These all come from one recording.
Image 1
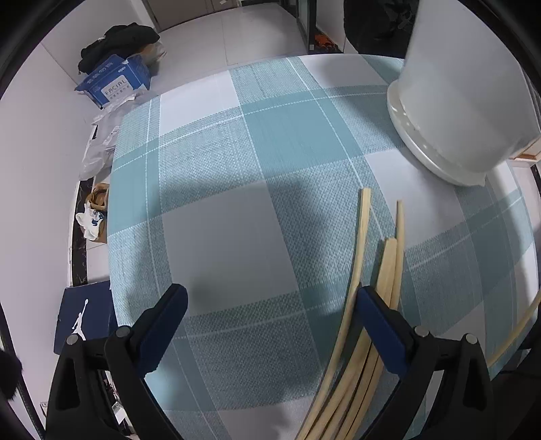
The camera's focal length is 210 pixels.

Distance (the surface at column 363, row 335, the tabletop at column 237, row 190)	11.6 centimetres
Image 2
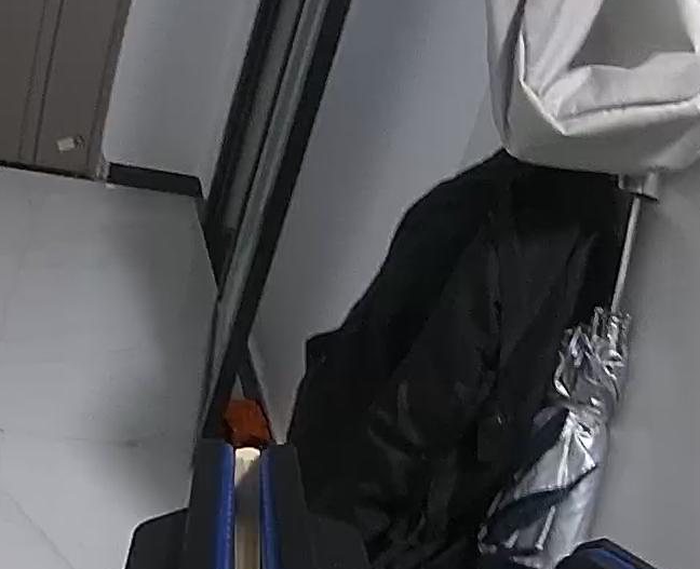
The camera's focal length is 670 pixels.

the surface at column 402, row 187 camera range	86.7 centimetres
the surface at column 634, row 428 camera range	46.3 centimetres
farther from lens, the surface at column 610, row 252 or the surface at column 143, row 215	the surface at column 143, row 215
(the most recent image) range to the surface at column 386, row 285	61.1 centimetres
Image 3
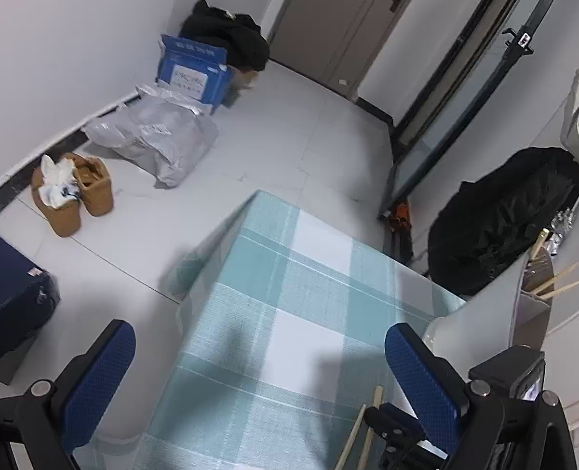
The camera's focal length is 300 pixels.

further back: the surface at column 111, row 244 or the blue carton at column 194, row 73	the blue carton at column 194, row 73
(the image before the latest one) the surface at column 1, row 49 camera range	197.5 centimetres
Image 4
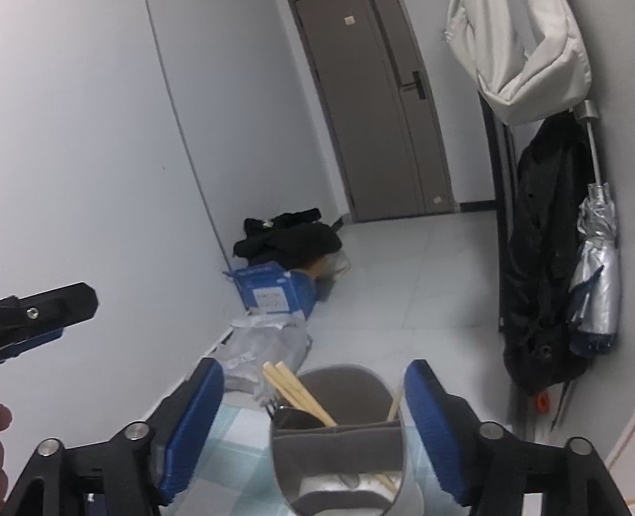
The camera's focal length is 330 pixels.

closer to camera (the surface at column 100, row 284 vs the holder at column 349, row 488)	the holder at column 349, row 488
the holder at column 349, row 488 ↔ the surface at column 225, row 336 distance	126.3 centimetres
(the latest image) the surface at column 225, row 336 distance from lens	139.6 centimetres
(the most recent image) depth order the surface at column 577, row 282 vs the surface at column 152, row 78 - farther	the surface at column 152, row 78
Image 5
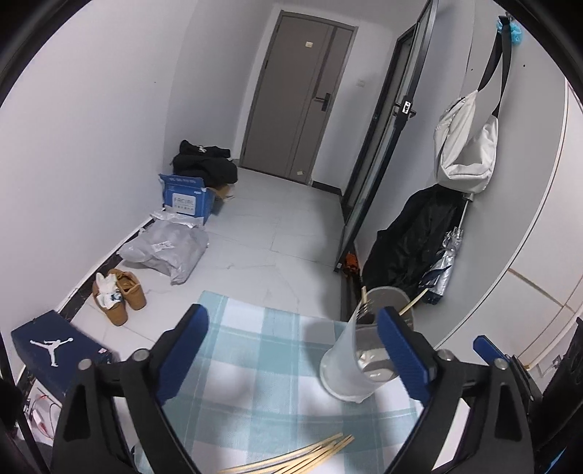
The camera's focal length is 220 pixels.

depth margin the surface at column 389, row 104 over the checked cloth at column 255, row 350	119.8 centimetres
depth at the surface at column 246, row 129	222.0 centimetres
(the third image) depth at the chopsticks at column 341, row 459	19.6 centimetres
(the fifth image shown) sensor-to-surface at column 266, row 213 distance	168.5 centimetres
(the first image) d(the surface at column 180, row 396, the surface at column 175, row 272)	9.0 centimetres
